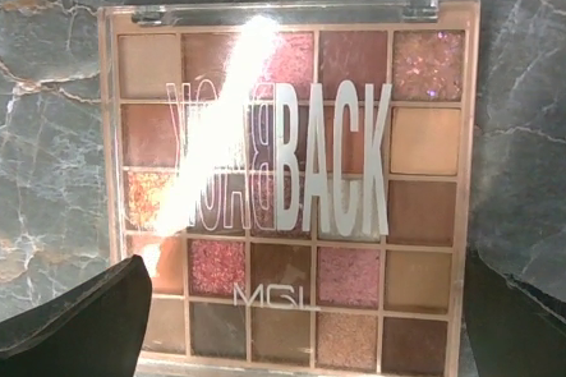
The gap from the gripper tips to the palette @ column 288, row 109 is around 2in.
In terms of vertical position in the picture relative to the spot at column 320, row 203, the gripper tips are further down.
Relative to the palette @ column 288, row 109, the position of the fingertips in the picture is lower.
